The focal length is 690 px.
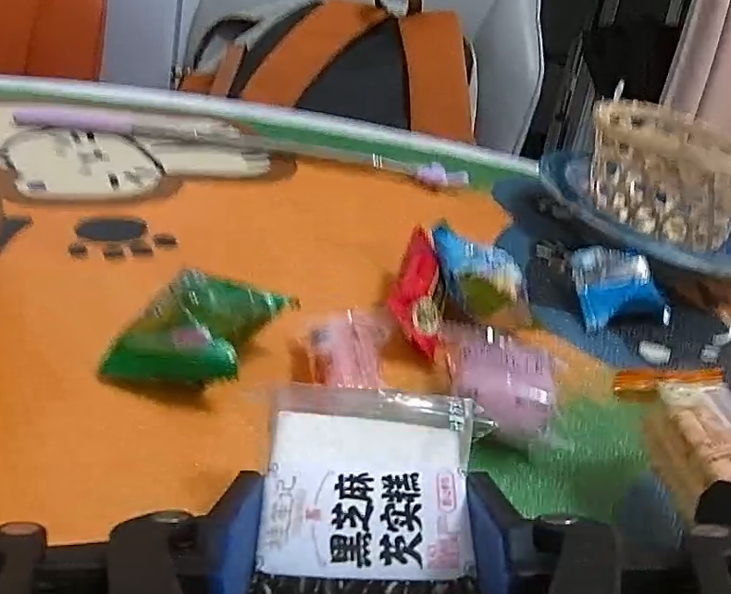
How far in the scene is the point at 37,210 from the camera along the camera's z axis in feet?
1.089

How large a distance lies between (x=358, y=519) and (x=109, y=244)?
22.6 cm

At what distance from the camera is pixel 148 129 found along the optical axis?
1.445 ft

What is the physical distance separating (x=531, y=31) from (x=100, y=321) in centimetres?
68.6

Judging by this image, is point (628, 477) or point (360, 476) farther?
point (628, 477)

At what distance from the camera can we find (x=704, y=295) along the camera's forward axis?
1.274 ft

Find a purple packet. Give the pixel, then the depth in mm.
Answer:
(508, 378), 241 mm

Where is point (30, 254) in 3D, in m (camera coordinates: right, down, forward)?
(-0.156, -0.021, 0.295)

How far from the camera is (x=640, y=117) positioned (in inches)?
17.56

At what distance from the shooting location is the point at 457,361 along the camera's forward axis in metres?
0.250

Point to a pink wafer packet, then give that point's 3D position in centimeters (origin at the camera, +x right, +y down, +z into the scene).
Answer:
[346,346], at (-0.7, 1.8, 24.6)

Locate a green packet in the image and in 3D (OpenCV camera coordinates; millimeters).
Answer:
(179, 337), at (-62, 13, 226)

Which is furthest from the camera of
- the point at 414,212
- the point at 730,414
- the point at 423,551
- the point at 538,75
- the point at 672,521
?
the point at 538,75

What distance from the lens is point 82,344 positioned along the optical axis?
0.819ft

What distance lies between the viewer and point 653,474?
0.799ft

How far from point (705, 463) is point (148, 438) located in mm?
176

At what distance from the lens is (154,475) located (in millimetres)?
205

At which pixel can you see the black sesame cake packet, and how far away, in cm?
[365,503], 14.2 cm

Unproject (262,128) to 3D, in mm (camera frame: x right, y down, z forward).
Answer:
(-75, -123, 488)

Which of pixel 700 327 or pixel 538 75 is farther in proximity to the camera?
pixel 538 75

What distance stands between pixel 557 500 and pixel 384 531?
0.111 meters
